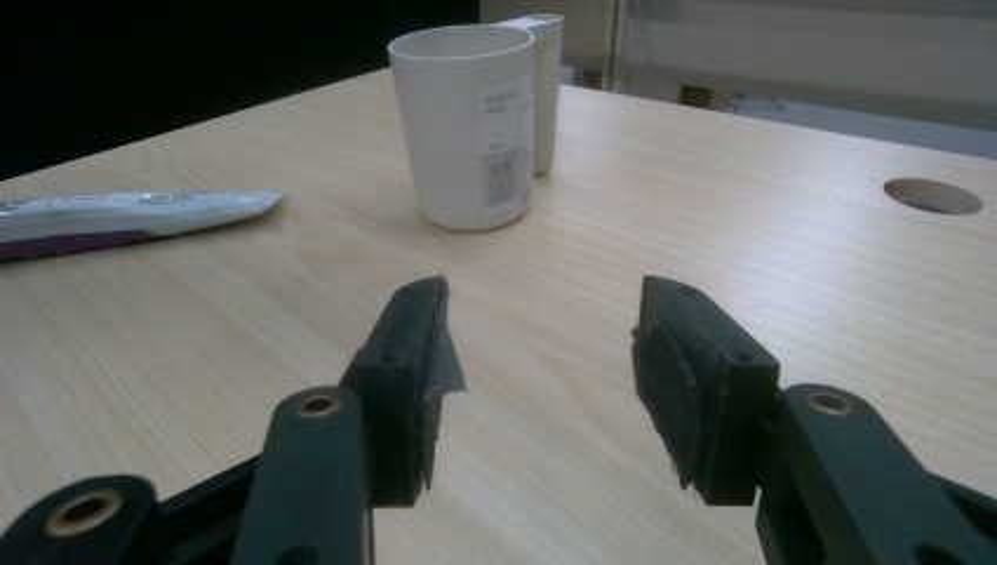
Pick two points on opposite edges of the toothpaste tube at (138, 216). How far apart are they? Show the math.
Real span ≈ 2.8 cm
Endpoints: (136, 194), (142, 240)
Apparent span = √((142 − 136)² + (240 − 194)²) = 46 px
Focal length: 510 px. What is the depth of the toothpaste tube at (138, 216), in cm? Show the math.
Distance from the camera = focal length × real span / apparent span = 510 × 2.8 / 46 = 31.0 cm
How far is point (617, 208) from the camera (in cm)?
31.2
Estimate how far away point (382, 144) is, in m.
0.406
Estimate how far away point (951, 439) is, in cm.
17.1
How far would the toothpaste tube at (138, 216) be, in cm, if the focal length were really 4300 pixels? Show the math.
Distance from the camera = focal length × real span / apparent span = 4300 × 2.8 / 46 = 261.7 cm
